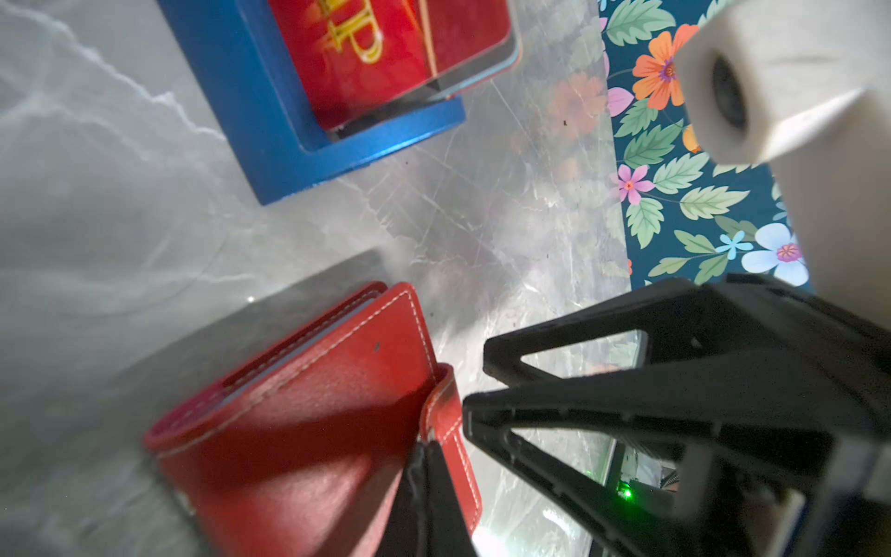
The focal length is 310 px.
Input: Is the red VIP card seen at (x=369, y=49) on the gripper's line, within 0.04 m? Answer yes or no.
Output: No.
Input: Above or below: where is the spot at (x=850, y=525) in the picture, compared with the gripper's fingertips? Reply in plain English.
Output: In the picture, the spot at (x=850, y=525) is below the gripper's fingertips.
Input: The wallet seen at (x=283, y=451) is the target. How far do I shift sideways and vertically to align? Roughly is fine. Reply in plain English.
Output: Jog 0.04 m left and 0.02 m up.
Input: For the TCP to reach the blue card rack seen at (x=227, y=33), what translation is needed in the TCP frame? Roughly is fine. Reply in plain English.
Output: Roughly 0.04 m left, 0.10 m up and 0.02 m forward.
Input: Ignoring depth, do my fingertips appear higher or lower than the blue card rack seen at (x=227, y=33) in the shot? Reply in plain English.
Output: In the shot, the fingertips appear lower than the blue card rack seen at (x=227, y=33).
